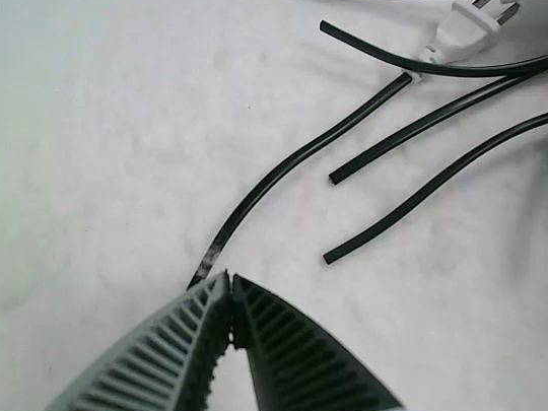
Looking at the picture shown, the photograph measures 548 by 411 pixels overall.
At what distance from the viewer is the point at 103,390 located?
8.7 centimetres

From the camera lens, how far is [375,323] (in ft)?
0.494

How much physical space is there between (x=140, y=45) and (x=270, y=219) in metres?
0.096

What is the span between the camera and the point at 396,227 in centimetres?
15.9

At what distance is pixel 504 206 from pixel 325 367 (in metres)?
0.096

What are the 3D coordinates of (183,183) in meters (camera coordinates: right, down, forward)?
(-0.034, -0.008, 0.171)

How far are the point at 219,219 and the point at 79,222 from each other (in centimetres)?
5.4

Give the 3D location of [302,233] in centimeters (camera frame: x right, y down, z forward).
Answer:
(1.0, 1.0, 16.1)

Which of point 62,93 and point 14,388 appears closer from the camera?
point 14,388

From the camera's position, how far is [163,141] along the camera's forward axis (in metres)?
0.177

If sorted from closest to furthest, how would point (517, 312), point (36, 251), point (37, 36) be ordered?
point (517, 312) → point (36, 251) → point (37, 36)

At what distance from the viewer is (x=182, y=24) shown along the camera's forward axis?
0.192 meters

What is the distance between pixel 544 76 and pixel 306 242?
10.3 centimetres

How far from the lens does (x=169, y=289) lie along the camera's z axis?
0.160 meters

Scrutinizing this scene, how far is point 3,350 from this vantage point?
0.159 meters

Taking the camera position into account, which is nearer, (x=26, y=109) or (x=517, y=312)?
(x=517, y=312)

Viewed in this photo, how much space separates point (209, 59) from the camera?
186mm

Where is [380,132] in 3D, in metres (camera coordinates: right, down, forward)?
(0.038, -0.027, 0.170)

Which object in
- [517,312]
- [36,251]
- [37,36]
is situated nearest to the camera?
[517,312]

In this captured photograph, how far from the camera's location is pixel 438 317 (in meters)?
0.150

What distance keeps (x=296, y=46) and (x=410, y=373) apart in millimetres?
125

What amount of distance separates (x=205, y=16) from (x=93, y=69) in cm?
5.2

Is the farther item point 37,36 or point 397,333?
point 37,36
